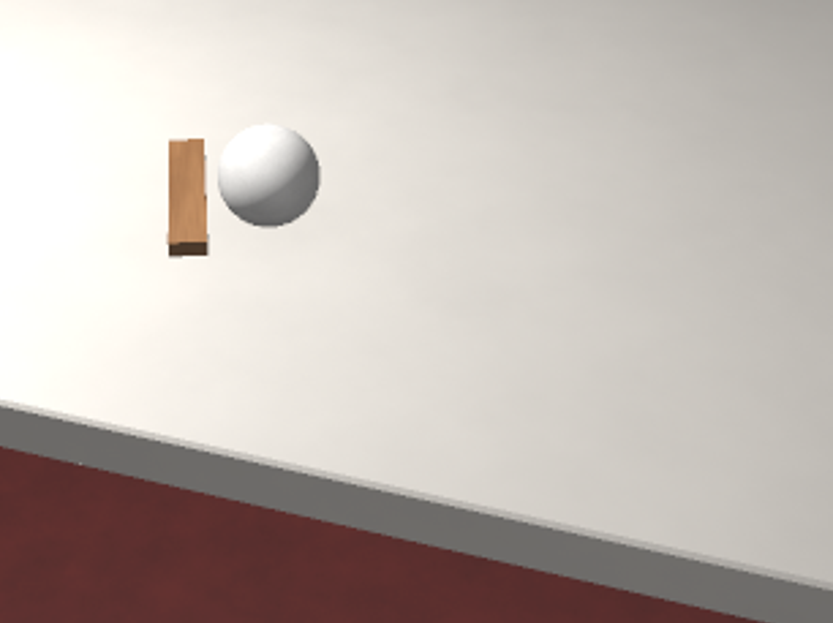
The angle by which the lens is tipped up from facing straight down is 52°.
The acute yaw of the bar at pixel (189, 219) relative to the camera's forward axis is 11°.
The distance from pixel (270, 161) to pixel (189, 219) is 5.9cm.
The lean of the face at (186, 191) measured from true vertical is 90°.
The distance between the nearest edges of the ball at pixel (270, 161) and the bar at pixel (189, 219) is 1.1cm.
